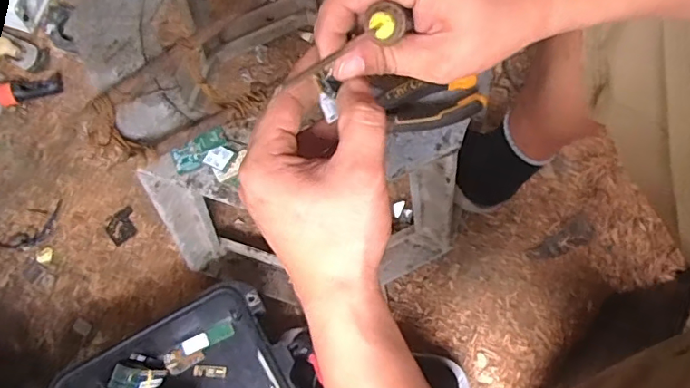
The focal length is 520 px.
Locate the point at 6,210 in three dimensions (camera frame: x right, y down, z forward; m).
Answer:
(-0.538, 0.027, 0.838)

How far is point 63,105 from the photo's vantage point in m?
0.896

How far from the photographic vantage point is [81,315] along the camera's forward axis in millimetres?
788

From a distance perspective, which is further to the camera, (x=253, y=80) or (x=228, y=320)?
(x=253, y=80)

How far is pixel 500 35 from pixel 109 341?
0.728 meters

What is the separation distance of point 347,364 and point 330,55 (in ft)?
0.504

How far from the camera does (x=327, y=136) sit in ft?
1.007

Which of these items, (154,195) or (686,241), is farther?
(154,195)

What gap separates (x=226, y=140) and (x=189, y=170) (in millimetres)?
42

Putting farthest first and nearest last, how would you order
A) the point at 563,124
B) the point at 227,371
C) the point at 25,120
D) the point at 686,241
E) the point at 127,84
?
the point at 25,120 → the point at 227,371 → the point at 563,124 → the point at 127,84 → the point at 686,241

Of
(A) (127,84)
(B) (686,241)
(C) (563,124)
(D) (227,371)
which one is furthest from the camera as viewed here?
(D) (227,371)

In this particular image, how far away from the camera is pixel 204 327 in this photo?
76.8cm

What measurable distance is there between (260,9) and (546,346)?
0.715m

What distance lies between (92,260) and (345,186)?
685 mm

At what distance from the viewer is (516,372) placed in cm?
76.0

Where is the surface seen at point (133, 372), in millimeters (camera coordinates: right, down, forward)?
(-281, 237, 698)

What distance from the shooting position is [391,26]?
246 mm

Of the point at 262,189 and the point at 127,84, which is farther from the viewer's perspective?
the point at 127,84

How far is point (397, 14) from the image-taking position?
0.247 meters

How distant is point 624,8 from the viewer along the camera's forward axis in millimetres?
261

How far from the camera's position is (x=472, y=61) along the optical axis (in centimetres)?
26.4

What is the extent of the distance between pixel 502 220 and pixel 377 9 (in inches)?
24.51

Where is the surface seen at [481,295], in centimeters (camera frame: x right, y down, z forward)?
(20.7, 15.3, 79.2)
